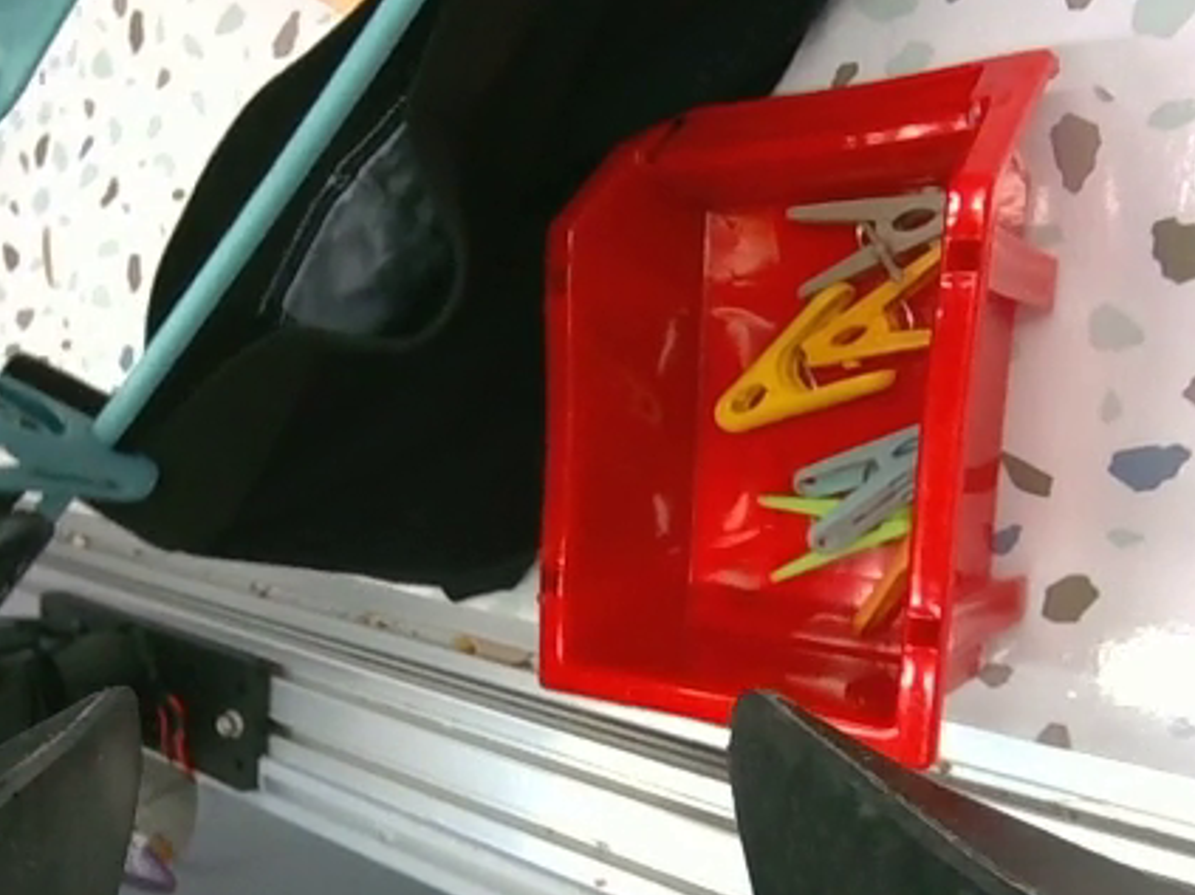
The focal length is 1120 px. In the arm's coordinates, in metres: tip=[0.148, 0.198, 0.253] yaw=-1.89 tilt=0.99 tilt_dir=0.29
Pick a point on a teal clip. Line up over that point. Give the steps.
Teal clip: pixel (29, 427)
Going straight down, the gripper lands at: (886, 600)
Offset right in the image ≈ -0.136 m
Offset up in the image ≈ 0.041 m
Image right, in the arm's axes = (cos(yaw), sin(yaw)) = (cos(-1.89), sin(-1.89)) = (-0.314, -0.949)
Image up, in the arm's axes = (-sin(yaw), cos(yaw)) = (0.949, -0.314)
Move = offset right · image right + offset up · image up = -0.136 · (-0.314, -0.949) + 0.041 · (0.949, -0.314) = (0.082, 0.116) m
Target = tip + move = (0.148, 0.198) + (0.082, 0.116) = (0.230, 0.314) m
Length of the move = √(0.082² + 0.116²) = 0.142 m
Lined up before moving (within 0.02 m)? 0.142 ≥ 0.02, so no
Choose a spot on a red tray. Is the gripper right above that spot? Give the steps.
Red tray: pixel (682, 261)
Going straight down, the gripper lands at: (886, 600)
Offset right in the image ≈ -0.089 m
Offset up in the image ≈ 0.098 m
Image right, in the arm's axes = (cos(yaw), sin(yaw)) = (cos(-1.89), sin(-1.89)) = (-0.314, -0.949)
Image up, in the arm's axes = (-sin(yaw), cos(yaw)) = (0.949, -0.314)
Move = offset right · image right + offset up · image up = -0.089 · (-0.314, -0.949) + 0.098 · (0.949, -0.314) = (0.121, 0.054) m
Target = tip + move = (0.148, 0.198) + (0.121, 0.054) = (0.269, 0.252) m
Length of the move = √(0.121² + 0.054²) = 0.133 m
Lined up (within 0.02 m)? 0.133 ≥ 0.02, so no
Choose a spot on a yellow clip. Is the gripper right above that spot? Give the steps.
Yellow clip: pixel (857, 331)
Going straight down, the gripper lands at: (886, 600)
Offset right in the image ≈ -0.036 m
Offset up in the image ≈ 0.073 m
Image right, in the arm's axes = (cos(yaw), sin(yaw)) = (cos(-1.89), sin(-1.89)) = (-0.314, -0.949)
Image up, in the arm's axes = (-sin(yaw), cos(yaw)) = (0.949, -0.314)
Move = offset right · image right + offset up · image up = -0.036 · (-0.314, -0.949) + 0.073 · (0.949, -0.314) = (0.081, 0.011) m
Target = tip + move = (0.148, 0.198) + (0.081, 0.011) = (0.229, 0.209) m
Length of the move = √(0.081² + 0.011²) = 0.082 m
Lined up (within 0.02 m)? 0.082 ≥ 0.02, so no
